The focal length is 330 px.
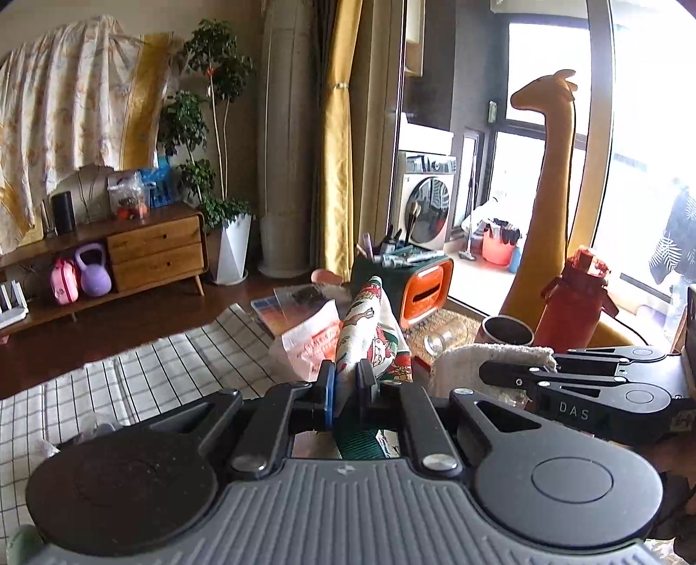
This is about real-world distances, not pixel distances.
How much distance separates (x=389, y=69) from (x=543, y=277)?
1.306m

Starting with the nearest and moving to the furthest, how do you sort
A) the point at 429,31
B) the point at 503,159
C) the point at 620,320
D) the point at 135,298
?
the point at 620,320 → the point at 135,298 → the point at 429,31 → the point at 503,159

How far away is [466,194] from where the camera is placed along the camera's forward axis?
2649mm

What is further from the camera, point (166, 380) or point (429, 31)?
point (429, 31)

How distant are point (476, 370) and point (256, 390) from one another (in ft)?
1.191

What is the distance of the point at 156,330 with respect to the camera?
1.385 m

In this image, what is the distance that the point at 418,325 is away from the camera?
0.691 metres

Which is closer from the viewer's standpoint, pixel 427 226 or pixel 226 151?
pixel 226 151

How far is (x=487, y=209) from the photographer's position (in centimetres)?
268.7

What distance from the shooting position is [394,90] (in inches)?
58.04

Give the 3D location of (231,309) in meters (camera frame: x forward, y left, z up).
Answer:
(0.656, 0.238, -0.042)

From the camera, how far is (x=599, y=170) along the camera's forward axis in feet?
2.856

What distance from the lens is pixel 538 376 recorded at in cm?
16.7

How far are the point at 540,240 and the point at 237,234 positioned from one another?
58.13 inches

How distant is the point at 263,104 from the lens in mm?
1533

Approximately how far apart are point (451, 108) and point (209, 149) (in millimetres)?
1696

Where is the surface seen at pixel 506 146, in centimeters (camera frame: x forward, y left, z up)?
(251.2, -148.0, 130.5)
